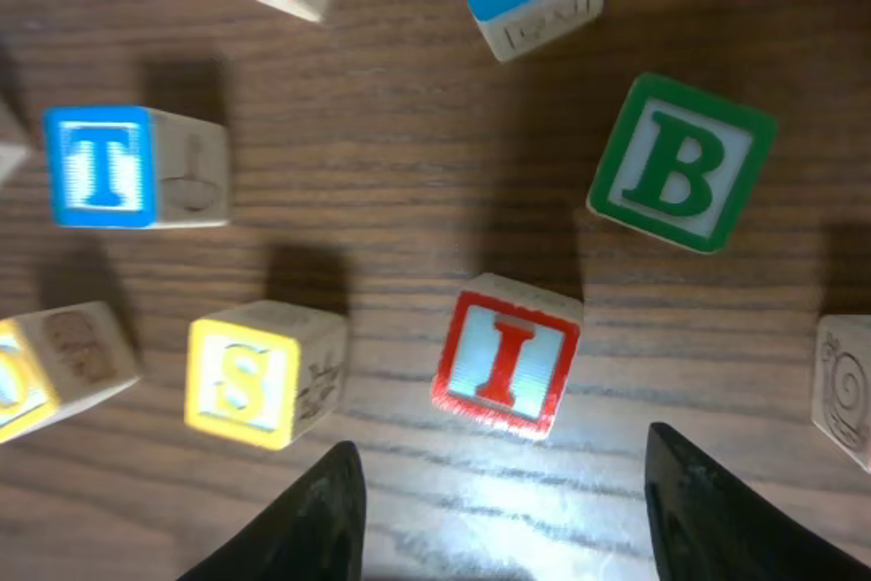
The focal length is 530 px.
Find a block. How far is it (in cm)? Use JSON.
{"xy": [692, 142], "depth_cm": 10.7}
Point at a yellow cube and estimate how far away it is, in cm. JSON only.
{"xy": [265, 346], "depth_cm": 13.1}
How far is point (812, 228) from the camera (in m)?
0.133
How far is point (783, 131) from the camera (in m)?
0.131
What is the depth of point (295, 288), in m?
0.160
